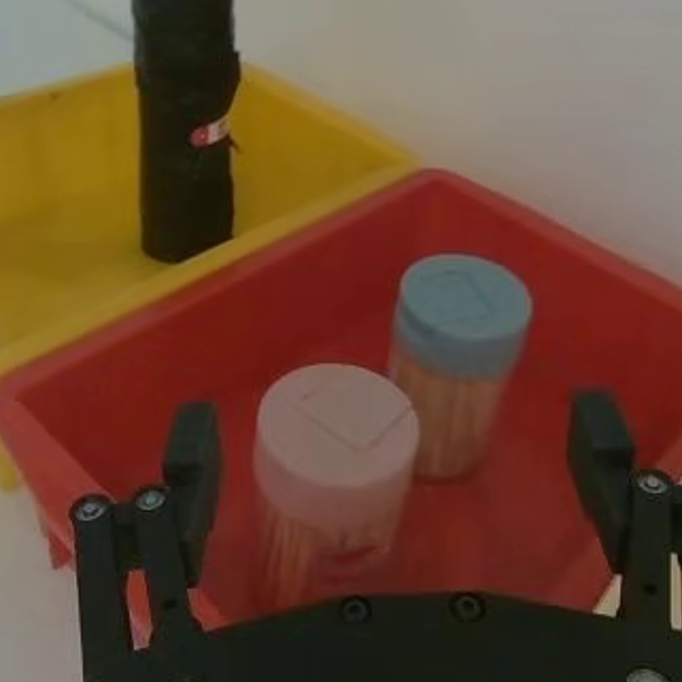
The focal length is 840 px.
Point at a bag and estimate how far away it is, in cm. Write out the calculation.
Pixel: (181, 94)
Endpoints: (139, 96), (237, 92)
Apparent size = sqrt((237 - 139)**2 + (96 - 92)**2) = 98 px
Actual size ~ 4.5 cm
Depth = focal length * actual size / apparent size = 840 * 4.5 / 98 = 38.6 cm
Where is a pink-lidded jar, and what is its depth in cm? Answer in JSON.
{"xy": [336, 455], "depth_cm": 24.5}
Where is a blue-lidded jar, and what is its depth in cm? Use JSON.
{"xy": [459, 328], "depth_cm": 29.8}
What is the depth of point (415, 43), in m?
0.472
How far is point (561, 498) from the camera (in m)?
0.343
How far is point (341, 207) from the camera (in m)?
0.377
